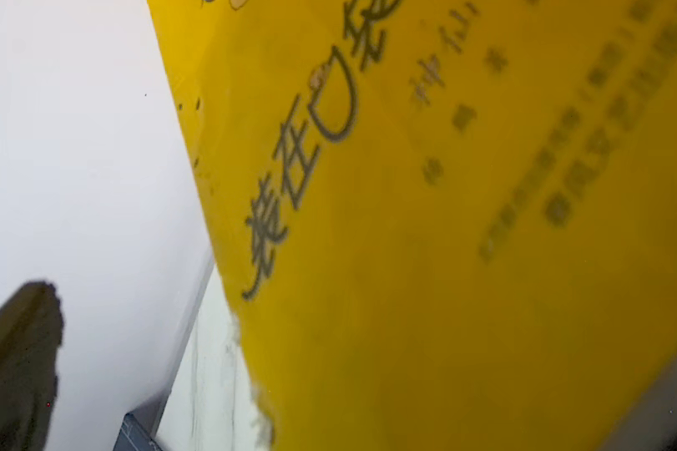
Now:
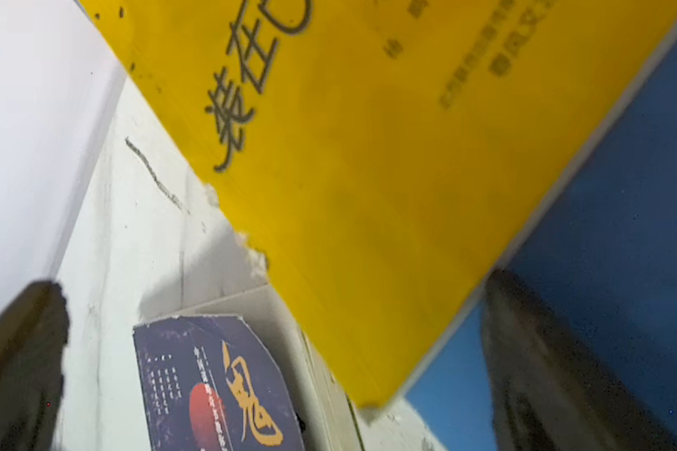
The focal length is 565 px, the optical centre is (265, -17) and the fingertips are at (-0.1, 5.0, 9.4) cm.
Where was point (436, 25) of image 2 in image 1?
[482, 144]
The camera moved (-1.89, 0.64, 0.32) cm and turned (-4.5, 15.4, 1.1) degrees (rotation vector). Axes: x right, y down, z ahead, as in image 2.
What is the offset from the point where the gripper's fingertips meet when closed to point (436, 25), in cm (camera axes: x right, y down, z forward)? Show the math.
Match in image 1: (482, 144)
Lens distortion: small
Without the rotation = (482, 144) rotated by (4.5, -15.4, -1.1) degrees = (320, 86)
Shift in x = 320 − 436 = -116 px
Pixels from centre = 320 − 265 = 55 px
Depth = (focal length × move right − pixels from centre × move ahead) ÷ shift = (565 × (-1.89) − 55 × 0.32) ÷ (-116) = (-1067.85 − 17.6) ÷ (-116) = -1085.45 ÷ (-116) = 9.4 cm
Right of the camera = (x − centre x) × depth ÷ focal length = (436 − 265) × 9.4 ÷ 565 = 2.8 cm
Down from the camera = (y − centre y) × depth ÷ focal length = (25 − (-17)) × 9.4 ÷ 565 = 0.7 cm
Offset = (right, down, depth) − fingertips = (2.8, 0.7, 9.4) − (-0.1, 5.0, 9.4) = (2.9, -4.3, 0.0) cm
Is that point where the fingertips would close? no
